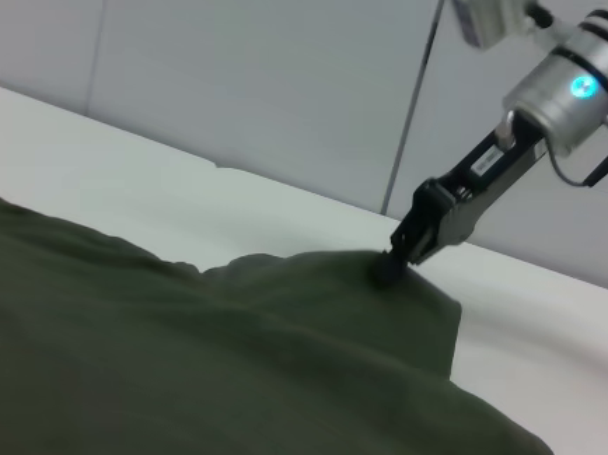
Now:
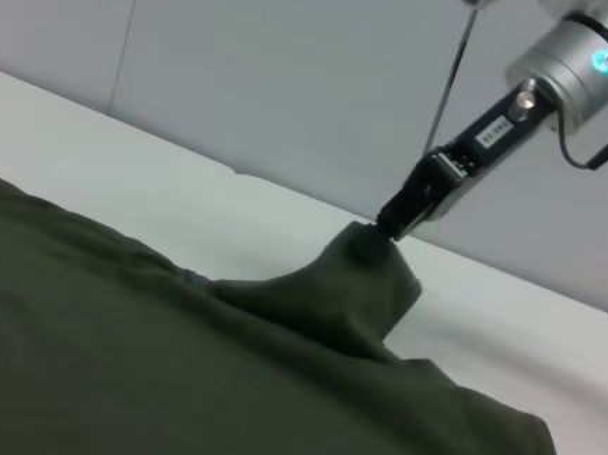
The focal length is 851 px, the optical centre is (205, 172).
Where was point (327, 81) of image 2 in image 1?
[302, 70]
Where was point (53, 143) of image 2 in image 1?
[32, 147]
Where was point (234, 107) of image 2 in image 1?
[212, 100]
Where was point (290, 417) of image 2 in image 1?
[284, 411]
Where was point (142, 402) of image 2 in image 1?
[135, 405]
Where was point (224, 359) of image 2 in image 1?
[215, 356]
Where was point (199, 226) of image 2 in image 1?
[183, 222]
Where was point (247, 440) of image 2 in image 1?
[242, 436]
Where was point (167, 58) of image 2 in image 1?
[141, 55]
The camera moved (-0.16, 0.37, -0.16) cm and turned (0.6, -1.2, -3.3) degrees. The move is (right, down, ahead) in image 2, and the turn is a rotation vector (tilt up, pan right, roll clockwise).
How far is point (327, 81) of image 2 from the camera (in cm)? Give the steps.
Same point in image 1: (302, 70)
Lens distortion: small
Without the rotation = (302, 70) rotated by (-0.6, 1.2, 3.3) degrees = (325, 85)
Shift in y = 85 - 81 = 4 px, too small to triangulate
Depth: about 90.9 cm
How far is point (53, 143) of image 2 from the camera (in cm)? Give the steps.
Same point in image 1: (32, 147)
Lens distortion: small
Without the rotation = (32, 147) rotated by (-0.6, 1.2, 3.3) degrees = (52, 147)
Shift in y = 147 - 143 = 4 px, too small to triangulate
Depth: about 85.8 cm
